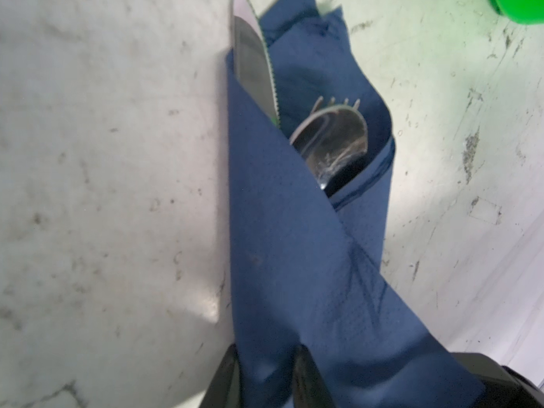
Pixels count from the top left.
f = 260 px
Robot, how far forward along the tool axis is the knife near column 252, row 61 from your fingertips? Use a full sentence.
The forward offset of the knife near column 252, row 61 from the gripper's fingertips along the gripper's axis is 2.4 cm.
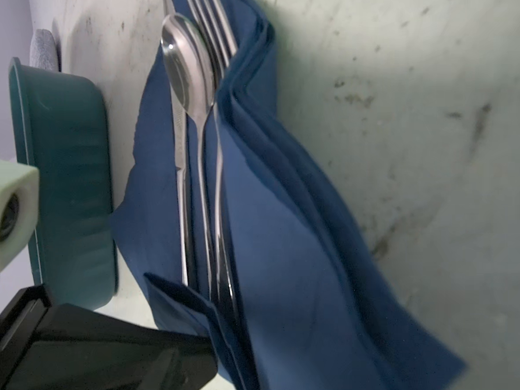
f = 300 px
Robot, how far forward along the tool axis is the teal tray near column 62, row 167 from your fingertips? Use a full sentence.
The forward offset of the teal tray near column 62, row 167 from the gripper's fingertips along the gripper's axis is 17.0 cm.
